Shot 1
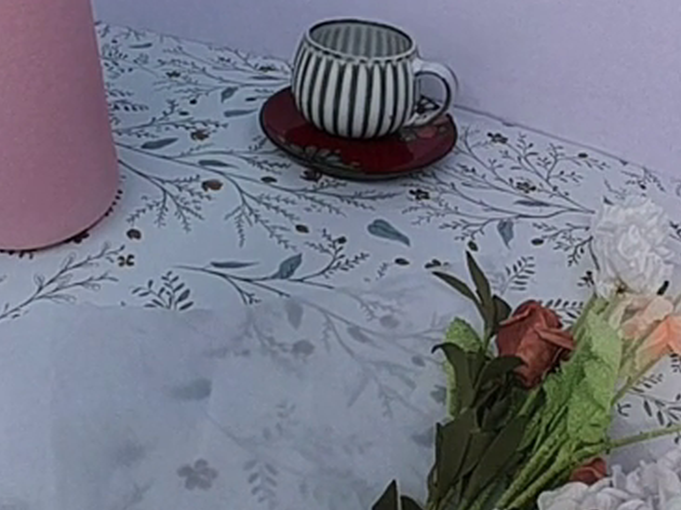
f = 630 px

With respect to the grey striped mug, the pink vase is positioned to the left in the frame.
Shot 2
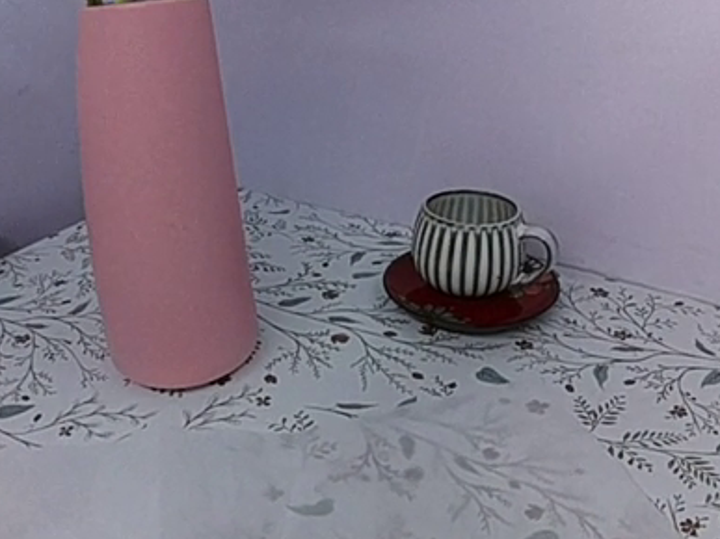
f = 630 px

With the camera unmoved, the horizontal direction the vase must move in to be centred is right.
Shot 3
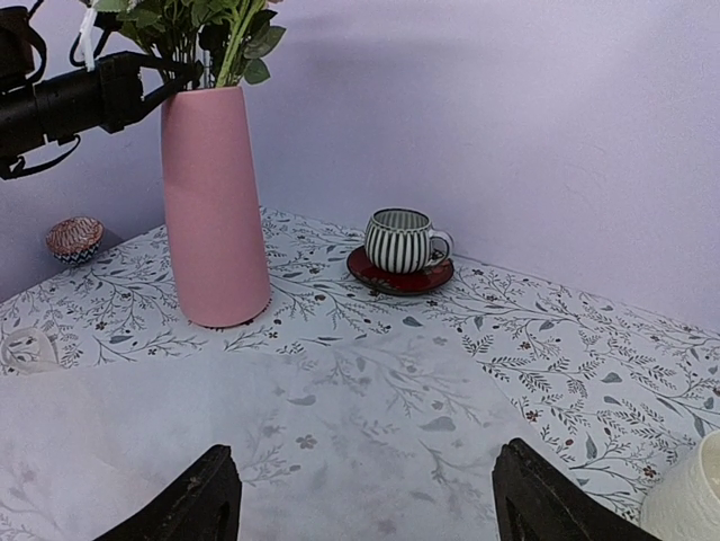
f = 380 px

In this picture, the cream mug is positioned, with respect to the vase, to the right.
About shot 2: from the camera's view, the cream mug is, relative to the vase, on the right.
